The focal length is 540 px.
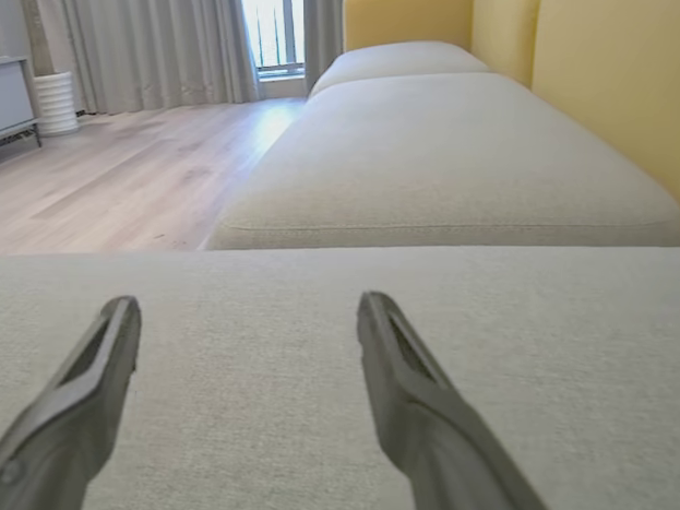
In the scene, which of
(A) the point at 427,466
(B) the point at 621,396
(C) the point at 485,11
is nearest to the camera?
(A) the point at 427,466

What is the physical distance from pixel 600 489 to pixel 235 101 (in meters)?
3.875

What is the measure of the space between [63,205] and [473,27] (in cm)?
198.9

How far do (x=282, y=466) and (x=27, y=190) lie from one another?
2295 millimetres

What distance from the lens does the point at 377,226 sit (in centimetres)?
63.9

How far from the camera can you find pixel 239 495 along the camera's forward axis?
0.224m

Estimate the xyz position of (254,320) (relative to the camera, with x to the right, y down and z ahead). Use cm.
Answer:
(-5.6, 4.3, 34.8)

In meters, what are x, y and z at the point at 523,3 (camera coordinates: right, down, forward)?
(0.504, -0.704, 1.626)

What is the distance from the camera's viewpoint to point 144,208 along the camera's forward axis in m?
1.791

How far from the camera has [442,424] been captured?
7.9 cm

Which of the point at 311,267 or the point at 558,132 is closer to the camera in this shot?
the point at 311,267

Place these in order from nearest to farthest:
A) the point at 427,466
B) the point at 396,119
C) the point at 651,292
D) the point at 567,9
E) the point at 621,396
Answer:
the point at 427,466 < the point at 621,396 < the point at 651,292 < the point at 396,119 < the point at 567,9

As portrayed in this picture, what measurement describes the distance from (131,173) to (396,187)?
183.6 cm

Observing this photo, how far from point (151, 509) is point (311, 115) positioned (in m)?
1.046

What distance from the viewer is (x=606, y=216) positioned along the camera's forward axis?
62.8 centimetres

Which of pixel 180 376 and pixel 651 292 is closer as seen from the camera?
pixel 180 376

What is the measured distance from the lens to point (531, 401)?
11.00 inches

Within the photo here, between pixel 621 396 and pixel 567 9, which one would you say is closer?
pixel 621 396

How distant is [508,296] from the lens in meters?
0.378

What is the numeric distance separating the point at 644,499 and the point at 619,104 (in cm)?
84.7

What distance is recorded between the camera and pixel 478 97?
1174mm

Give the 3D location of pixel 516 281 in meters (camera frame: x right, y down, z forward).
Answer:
(0.121, 0.019, 0.403)

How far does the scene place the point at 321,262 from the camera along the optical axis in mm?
444
